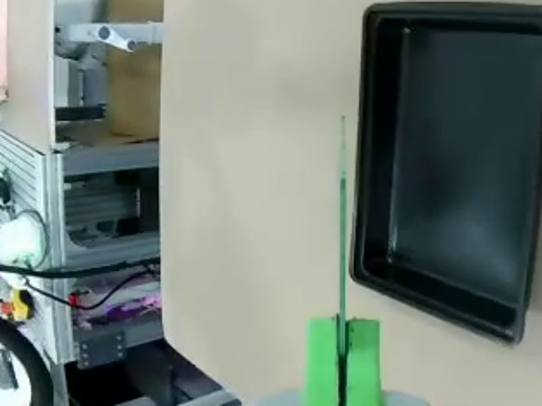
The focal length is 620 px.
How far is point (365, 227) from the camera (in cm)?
42.1
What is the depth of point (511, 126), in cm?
35.7
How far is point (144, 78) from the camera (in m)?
1.722
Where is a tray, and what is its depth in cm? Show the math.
Pixel: (458, 75)
Edge pixels: (444, 316), (461, 4)
Size in pixels = √((461 − 444)² + (316 − 4)²) = 312 px
True size ≈ 18.9 cm
Depth = focal length × true size / size in pixels = 620 × 18.9 / 312 = 37.6 cm
